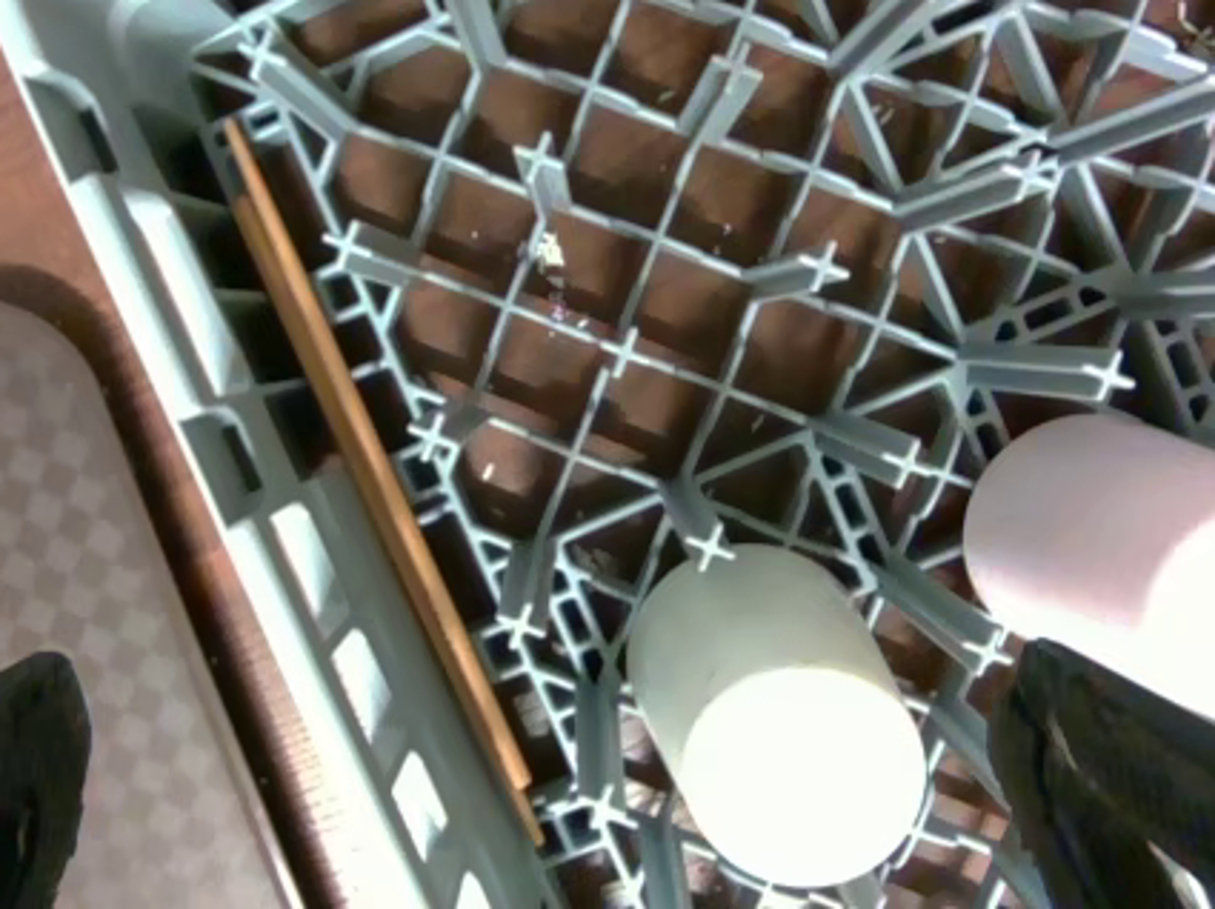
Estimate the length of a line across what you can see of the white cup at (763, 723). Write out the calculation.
Real size ≈ 6.0 cm
Edges: (670, 770), (885, 663)
Size in pixels = √((885 - 670)² + (770 - 663)²) = 240 px
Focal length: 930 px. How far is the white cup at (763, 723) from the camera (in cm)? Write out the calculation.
Distance = focal length × real size / size in pixels = 930 × 6.0 / 240 = 23.2 cm
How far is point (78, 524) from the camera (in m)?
0.34
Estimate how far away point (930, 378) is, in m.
0.30
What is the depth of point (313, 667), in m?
0.23
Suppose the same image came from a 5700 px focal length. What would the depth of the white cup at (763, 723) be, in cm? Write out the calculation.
Distance = focal length × real size / size in pixels = 5700 × 6.0 / 240 = 142.5 cm
